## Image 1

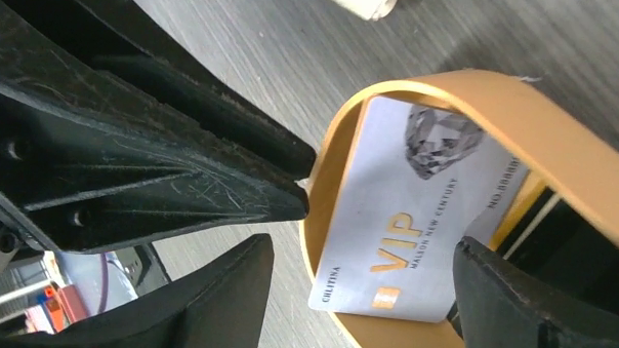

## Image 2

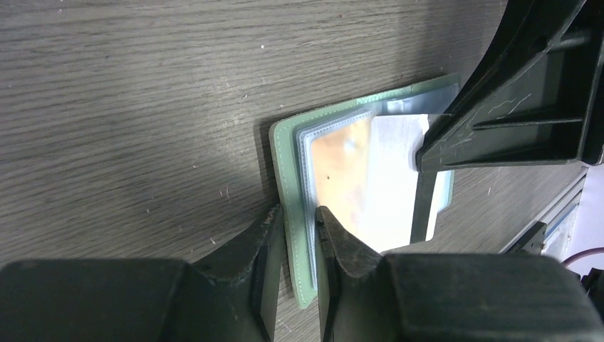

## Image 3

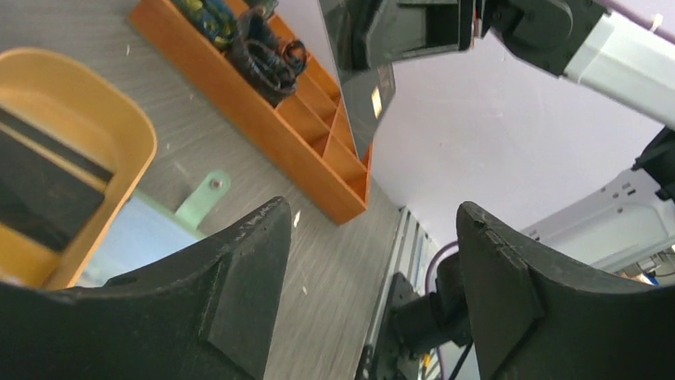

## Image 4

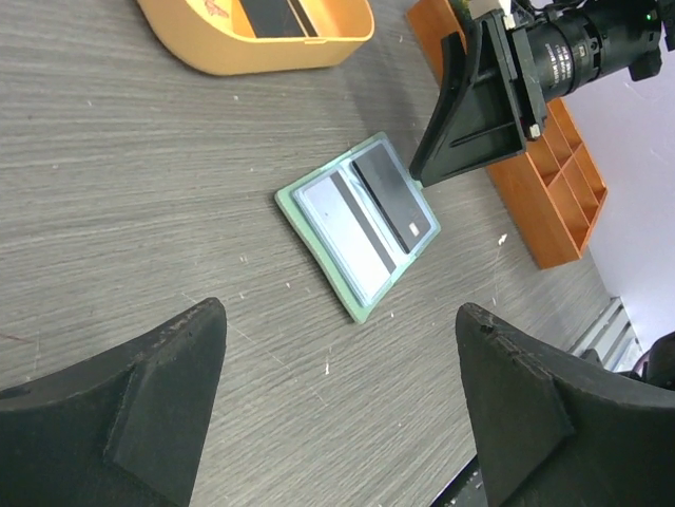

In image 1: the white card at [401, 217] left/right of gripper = Right
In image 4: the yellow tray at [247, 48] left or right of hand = Left
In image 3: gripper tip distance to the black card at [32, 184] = 23.0 centimetres
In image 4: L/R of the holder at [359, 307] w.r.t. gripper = Right
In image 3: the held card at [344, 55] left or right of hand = Left
